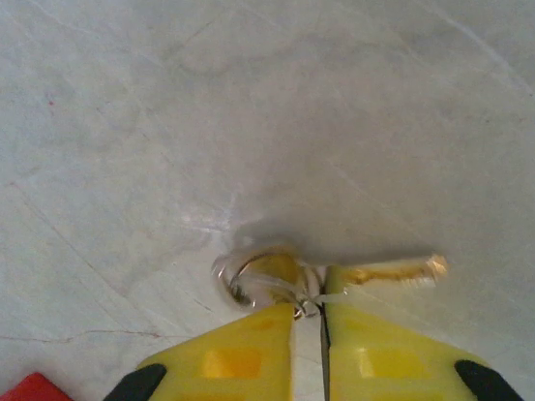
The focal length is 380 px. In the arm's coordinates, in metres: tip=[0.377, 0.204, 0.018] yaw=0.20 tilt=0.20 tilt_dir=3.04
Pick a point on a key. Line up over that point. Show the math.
Key: at (395, 274)
Spot straight below the gripper: (311, 315)
Offset right in the image: about 0.019 m
Offset up in the image: about 0.014 m
Image right, in the arm's axes = (cos(yaw), sin(yaw)) = (cos(0.20), sin(0.20)) = (0.980, 0.199)
Image up, in the arm's axes = (-sin(yaw), cos(yaw)) = (-0.199, 0.980)
Move = offset right * image right + offset up * image up = 0.019 * (0.980, 0.199) + 0.014 * (-0.199, 0.980) = (0.016, 0.018) m
Target = tip + move = (0.377, 0.204) + (0.016, 0.018) = (0.393, 0.222) m
Length of the move = sqrt(0.016^2 + 0.018^2) = 0.024 m
Lined up before the move (within 0.02 m)? 0.024 >= 0.02, so no
